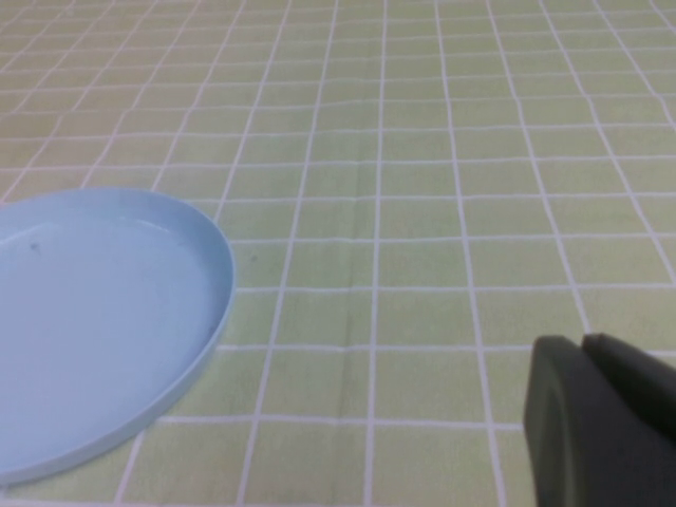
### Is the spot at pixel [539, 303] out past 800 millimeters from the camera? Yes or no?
no

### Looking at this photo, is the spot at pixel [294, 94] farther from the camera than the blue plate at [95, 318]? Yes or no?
yes

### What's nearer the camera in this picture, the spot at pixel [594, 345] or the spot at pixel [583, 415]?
the spot at pixel [583, 415]

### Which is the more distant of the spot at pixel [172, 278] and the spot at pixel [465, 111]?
the spot at pixel [465, 111]

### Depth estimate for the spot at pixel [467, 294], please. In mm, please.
about 325 millimeters

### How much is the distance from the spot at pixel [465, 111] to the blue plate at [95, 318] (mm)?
about 293 millimeters

